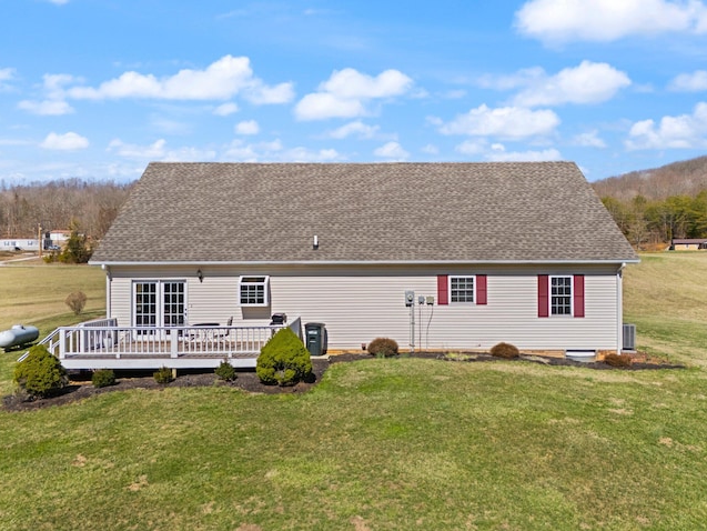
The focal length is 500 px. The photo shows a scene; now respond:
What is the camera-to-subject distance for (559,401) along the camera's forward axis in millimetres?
10846

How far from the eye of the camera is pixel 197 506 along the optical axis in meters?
6.73

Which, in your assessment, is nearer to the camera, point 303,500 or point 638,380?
point 303,500

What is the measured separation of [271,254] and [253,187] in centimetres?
446

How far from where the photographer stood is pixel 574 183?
62.7ft

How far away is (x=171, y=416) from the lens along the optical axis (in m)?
10.2

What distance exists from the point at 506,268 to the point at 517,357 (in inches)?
110

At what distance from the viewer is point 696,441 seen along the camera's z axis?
8.91m

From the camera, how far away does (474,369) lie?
533 inches

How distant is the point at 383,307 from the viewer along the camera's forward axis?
633 inches

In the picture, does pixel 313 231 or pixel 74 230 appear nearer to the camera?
pixel 313 231

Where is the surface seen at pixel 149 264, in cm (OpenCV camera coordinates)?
(-630, -2, 1538)

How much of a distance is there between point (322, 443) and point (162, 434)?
3.04 m

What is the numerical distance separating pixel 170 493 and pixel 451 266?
11028 millimetres

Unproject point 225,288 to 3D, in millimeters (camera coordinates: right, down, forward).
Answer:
(-4037, 720, 15762)

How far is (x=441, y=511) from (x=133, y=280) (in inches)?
489

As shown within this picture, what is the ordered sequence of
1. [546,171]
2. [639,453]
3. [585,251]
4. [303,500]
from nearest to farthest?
[303,500] → [639,453] → [585,251] → [546,171]

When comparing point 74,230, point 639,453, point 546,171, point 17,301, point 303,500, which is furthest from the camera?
point 74,230

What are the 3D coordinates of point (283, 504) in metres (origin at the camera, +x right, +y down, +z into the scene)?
(-0.94, 3.22, 6.72)

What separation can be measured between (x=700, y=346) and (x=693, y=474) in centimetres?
1323

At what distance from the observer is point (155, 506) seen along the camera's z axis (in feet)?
22.1

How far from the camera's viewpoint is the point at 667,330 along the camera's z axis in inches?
878

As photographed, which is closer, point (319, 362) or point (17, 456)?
point (17, 456)
